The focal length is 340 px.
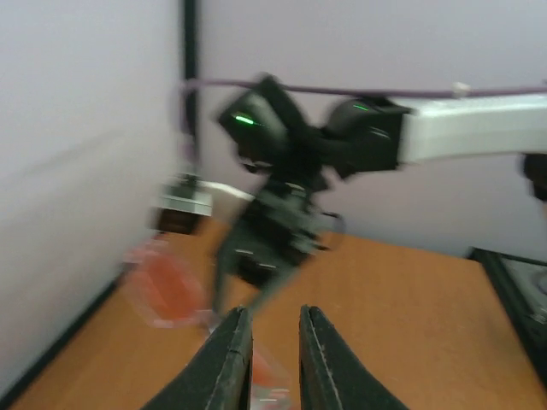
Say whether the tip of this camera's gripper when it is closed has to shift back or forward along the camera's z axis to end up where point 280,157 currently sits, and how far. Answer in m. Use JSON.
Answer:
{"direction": "forward", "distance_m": 0.226}

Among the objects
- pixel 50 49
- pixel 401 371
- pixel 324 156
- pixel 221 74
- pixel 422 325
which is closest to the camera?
pixel 324 156

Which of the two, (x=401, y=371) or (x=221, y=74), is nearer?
(x=401, y=371)

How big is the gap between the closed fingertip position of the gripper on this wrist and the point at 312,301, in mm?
540

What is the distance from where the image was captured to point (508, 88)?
644 mm

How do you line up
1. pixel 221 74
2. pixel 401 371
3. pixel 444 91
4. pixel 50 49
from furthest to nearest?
pixel 221 74 > pixel 444 91 > pixel 401 371 > pixel 50 49

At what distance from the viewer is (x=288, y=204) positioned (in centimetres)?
29.5

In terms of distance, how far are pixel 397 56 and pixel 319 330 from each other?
0.71 m

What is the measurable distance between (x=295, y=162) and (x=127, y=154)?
42.2 cm

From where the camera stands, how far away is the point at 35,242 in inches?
17.51

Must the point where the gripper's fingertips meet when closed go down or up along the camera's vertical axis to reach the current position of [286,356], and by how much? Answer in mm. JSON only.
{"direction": "down", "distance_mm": 195}

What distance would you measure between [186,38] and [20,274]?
0.56m

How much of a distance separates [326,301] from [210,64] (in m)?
0.57

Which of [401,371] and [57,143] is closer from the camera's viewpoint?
[57,143]

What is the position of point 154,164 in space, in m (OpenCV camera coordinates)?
(-0.253, -0.091, 0.727)

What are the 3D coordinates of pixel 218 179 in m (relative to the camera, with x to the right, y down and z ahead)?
(-0.137, -0.069, 0.880)

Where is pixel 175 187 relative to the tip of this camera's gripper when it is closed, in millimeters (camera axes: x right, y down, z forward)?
(-77, -50, 170)

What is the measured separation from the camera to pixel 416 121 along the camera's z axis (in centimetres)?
28.6

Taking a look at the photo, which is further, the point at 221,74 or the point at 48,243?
the point at 221,74

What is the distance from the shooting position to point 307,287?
2.113 feet

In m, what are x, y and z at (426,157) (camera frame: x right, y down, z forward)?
(0.144, -0.045, 0.306)

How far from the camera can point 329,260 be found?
0.72 metres

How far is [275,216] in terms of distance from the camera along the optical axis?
0.26m

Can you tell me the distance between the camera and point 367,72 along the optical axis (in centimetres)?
68.6

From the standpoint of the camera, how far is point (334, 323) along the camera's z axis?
57.3cm

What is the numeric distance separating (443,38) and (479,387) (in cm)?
60.5

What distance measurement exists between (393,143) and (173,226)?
0.669 feet
